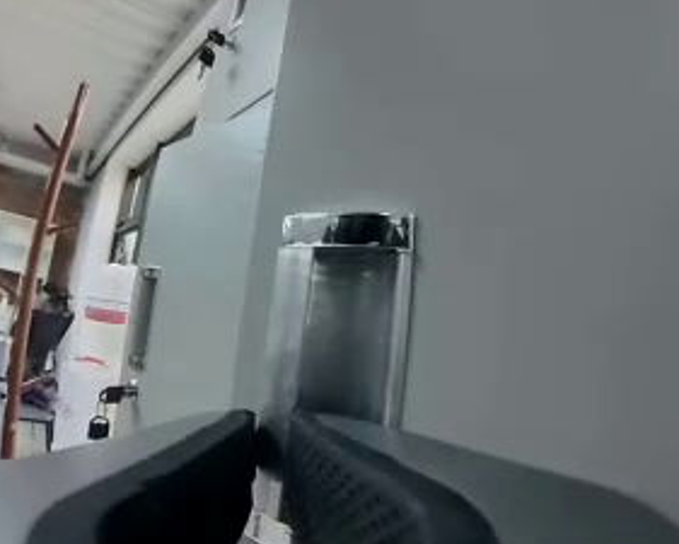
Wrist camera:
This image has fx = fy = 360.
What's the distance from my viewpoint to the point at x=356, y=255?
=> 0.11 metres
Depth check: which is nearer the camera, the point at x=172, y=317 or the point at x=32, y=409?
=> the point at x=172, y=317
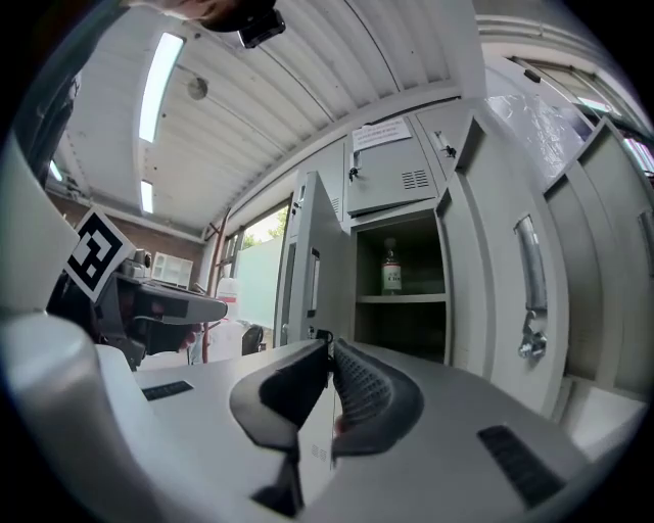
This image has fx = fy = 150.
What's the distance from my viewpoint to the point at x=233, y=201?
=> 2.67 metres
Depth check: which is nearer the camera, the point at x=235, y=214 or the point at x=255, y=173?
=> the point at x=255, y=173
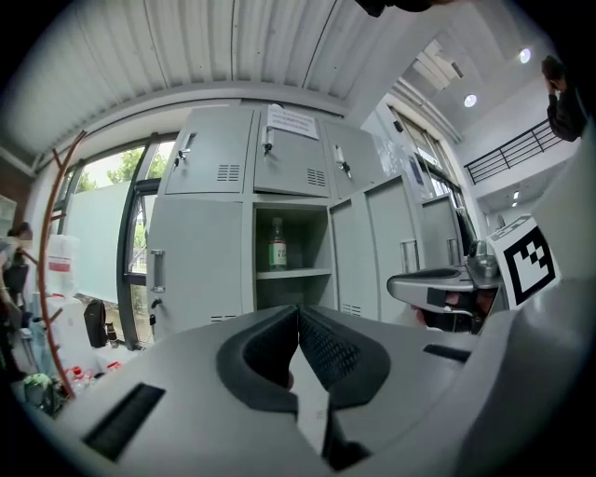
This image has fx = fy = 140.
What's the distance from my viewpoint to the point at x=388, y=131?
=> 1.57 metres
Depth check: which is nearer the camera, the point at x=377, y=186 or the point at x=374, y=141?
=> the point at x=377, y=186
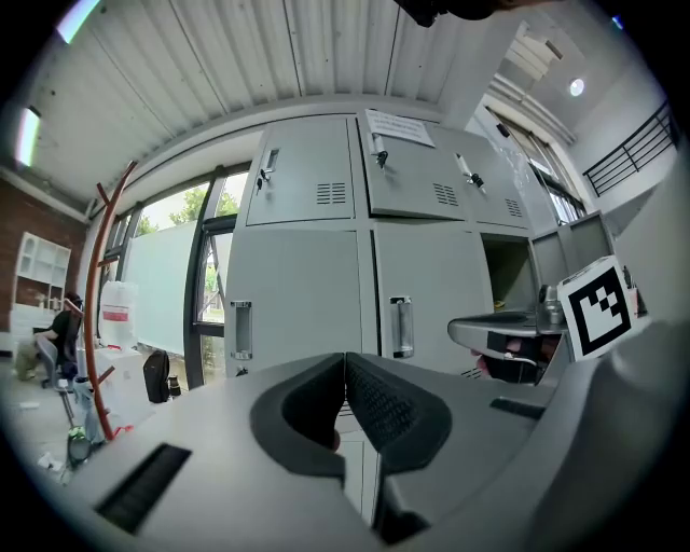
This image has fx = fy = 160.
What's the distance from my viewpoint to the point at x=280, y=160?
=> 0.40 metres
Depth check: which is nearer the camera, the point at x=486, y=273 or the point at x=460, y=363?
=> the point at x=460, y=363
